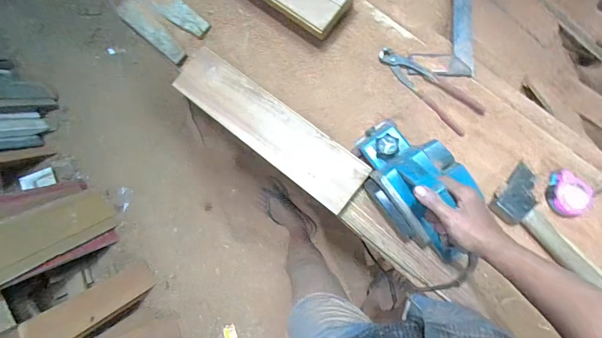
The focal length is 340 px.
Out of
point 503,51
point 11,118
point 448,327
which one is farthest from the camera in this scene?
point 11,118

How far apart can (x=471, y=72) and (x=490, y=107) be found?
0.256ft

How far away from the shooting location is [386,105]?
0.697m

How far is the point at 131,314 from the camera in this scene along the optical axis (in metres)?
1.275

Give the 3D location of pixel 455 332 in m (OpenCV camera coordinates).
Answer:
(0.215, 0.227, 0.495)

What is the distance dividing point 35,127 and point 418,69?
1390 millimetres

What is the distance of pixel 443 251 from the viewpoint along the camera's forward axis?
2.094 ft

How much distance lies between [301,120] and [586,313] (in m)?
0.489

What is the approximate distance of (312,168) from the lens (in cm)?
65.8

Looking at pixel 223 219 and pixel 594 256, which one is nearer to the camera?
pixel 594 256

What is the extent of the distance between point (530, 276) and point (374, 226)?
290 millimetres

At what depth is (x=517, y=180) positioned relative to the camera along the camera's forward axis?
2.126 feet

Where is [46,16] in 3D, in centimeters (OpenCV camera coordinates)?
(-101.1, -60.4, 130.4)

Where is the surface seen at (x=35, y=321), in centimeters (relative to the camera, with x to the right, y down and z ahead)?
(-81.6, 46.8, 104.0)

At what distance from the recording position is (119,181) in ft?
4.335

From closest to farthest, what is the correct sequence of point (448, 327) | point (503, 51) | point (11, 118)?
point (448, 327), point (503, 51), point (11, 118)

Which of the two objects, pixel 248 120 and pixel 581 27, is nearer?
pixel 248 120

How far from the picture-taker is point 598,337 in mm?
344

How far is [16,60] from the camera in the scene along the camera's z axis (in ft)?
4.364

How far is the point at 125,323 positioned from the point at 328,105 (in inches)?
44.15

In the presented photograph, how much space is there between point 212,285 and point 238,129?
2.928ft

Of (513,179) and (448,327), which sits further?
(513,179)

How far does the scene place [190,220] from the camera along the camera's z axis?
1363 mm
